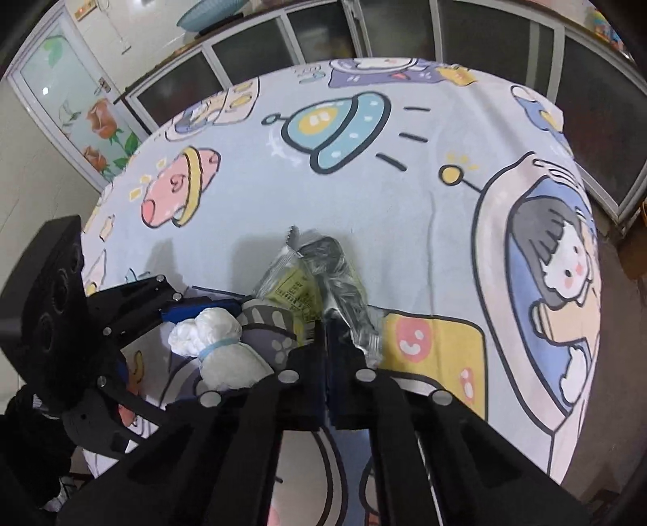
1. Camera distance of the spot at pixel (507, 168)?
Approximately 16.7 cm
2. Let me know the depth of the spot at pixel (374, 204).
Approximately 18.8 cm
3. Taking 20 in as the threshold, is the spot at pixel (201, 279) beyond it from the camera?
Nope
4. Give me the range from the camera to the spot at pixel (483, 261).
Approximately 14.2 cm
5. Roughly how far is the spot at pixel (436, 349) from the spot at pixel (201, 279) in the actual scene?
Approximately 19.0 cm
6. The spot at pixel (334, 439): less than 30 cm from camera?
Yep
